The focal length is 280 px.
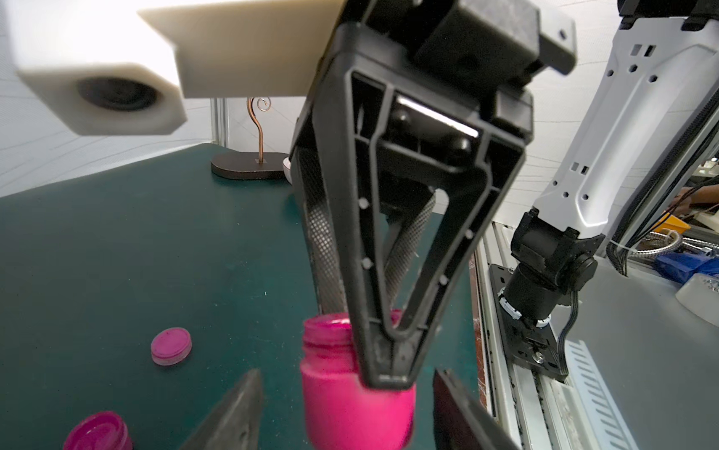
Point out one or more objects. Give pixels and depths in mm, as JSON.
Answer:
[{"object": "paint jar", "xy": [358, 415], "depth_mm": 80}]

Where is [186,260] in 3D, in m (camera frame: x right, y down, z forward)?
(-0.237, 0.045, 0.377)

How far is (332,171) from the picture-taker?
0.082 metres

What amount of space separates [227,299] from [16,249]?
267 mm

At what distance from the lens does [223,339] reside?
292 millimetres

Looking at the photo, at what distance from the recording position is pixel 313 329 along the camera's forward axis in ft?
0.286

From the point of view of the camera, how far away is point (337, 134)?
0.257ft

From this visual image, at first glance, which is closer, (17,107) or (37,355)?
(37,355)

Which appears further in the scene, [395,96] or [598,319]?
[598,319]

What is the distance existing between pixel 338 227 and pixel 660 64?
0.340m

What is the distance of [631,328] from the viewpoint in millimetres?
446

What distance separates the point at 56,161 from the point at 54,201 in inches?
3.67

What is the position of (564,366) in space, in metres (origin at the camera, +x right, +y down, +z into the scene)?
(0.242, 0.157, 0.342)

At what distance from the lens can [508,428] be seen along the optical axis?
0.281 metres

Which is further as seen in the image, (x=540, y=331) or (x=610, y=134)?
(x=540, y=331)

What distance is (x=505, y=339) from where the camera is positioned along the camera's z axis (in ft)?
1.207

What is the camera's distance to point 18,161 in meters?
0.420

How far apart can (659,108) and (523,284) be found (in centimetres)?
21.9
